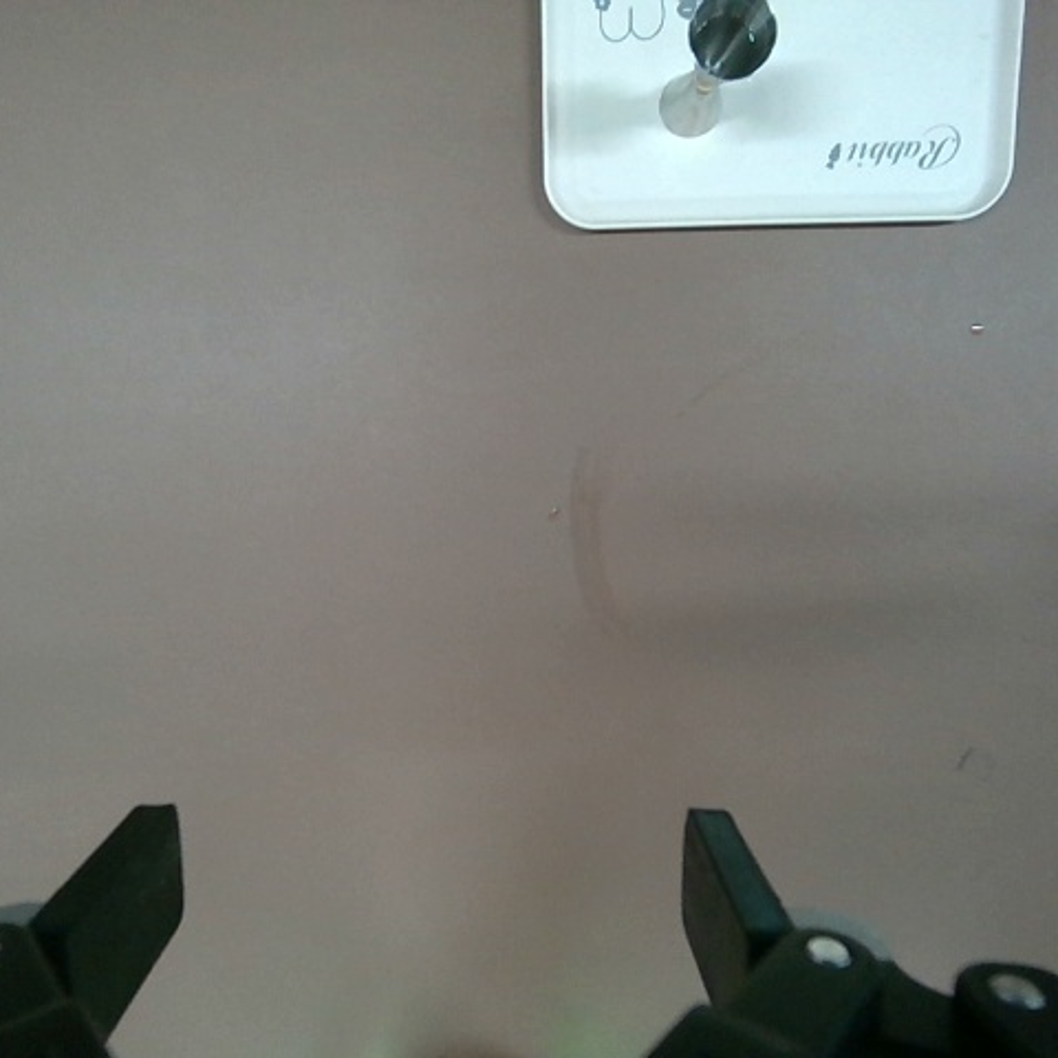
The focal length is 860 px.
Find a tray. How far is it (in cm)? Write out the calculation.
Pixel: (873, 87)
Edges: (543, 115), (1017, 115)
Size in pixels = 1017 - 543 = 474 px
Real size ≈ 31.2 cm
Distance from the camera = focal length · real size / size in pixels = 860 · 31.2 / 474 = 56.6 cm
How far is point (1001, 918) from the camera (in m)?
0.650
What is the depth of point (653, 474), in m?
0.606
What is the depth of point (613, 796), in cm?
64.5
